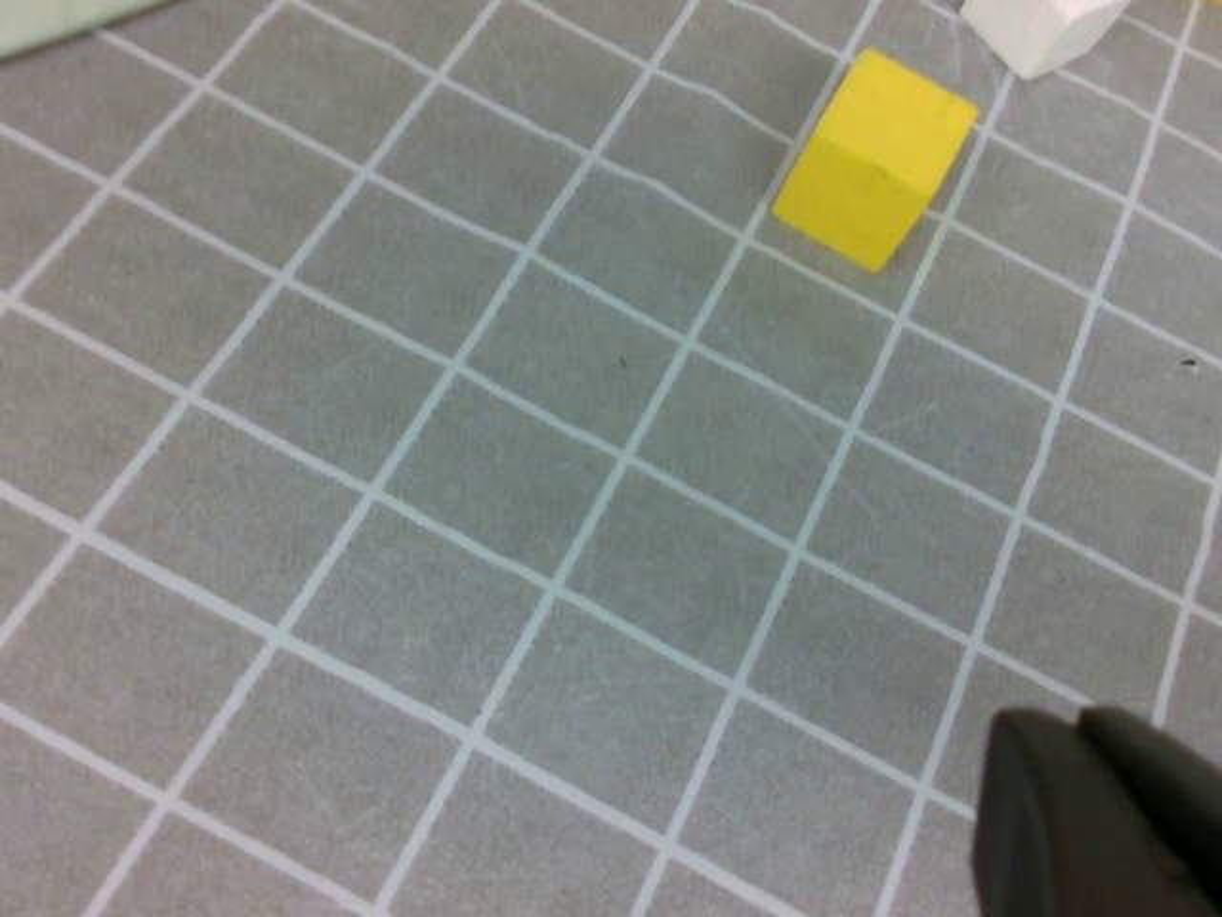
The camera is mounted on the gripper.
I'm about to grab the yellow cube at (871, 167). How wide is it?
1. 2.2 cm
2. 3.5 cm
2
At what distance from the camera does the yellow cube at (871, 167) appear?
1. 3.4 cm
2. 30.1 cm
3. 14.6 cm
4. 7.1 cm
2
